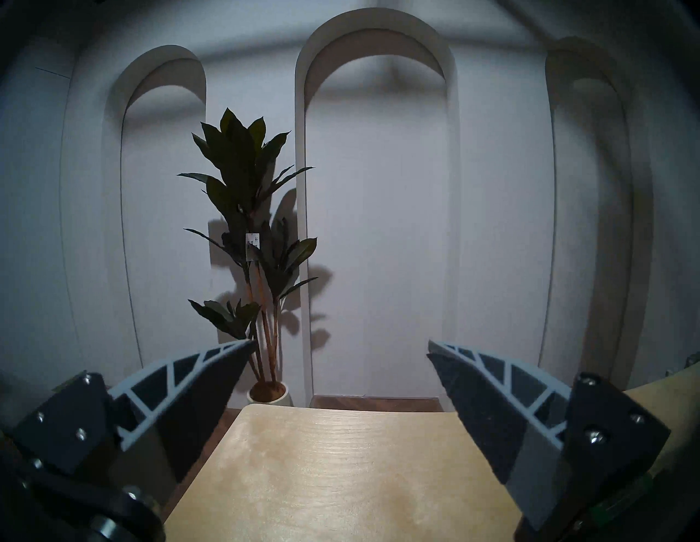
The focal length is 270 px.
Operator: Is the point at [485, 516] nearer than 0.098 metres to the camera or not?
Robot: no
Operator: which is deeper the point at [254, 415] or the point at [441, 277]
Robot: the point at [441, 277]
Operator: In terms of distance to the camera, which is greater: the point at [318, 162] or the point at [130, 317]?
Robot: the point at [130, 317]
